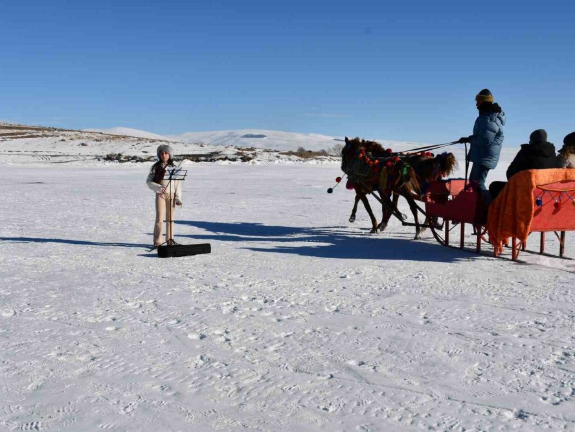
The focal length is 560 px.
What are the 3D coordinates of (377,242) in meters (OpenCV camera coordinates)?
(1.39, 0.41, 8.58)

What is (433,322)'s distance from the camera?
4331 mm

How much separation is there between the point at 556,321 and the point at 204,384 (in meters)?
2.81

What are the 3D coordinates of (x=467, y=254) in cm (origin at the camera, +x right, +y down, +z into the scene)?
(238, 51, 733)

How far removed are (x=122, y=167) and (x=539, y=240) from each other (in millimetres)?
34190

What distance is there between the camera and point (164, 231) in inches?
391

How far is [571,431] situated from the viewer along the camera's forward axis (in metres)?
2.64

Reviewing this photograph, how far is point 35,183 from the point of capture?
2110 cm

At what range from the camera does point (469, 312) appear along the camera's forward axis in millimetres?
4591

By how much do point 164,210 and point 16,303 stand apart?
3049 mm

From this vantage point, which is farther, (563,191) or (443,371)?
(563,191)

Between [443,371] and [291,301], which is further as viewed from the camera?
[291,301]

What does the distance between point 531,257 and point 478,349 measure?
3821 mm

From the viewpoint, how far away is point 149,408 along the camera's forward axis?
2.92m

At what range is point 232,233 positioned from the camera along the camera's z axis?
957 centimetres

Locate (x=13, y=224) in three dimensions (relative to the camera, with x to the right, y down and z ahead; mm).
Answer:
(-4970, 147, 10162)

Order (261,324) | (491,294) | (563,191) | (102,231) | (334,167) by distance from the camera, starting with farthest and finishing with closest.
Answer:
(334,167), (102,231), (563,191), (491,294), (261,324)

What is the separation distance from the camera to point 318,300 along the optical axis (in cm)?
500

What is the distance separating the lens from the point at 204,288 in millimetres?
5478

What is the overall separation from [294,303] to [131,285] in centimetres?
176

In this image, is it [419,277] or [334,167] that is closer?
[419,277]

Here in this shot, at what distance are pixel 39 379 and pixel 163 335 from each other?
97 centimetres

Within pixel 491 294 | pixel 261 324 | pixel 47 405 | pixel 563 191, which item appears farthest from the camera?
pixel 563 191
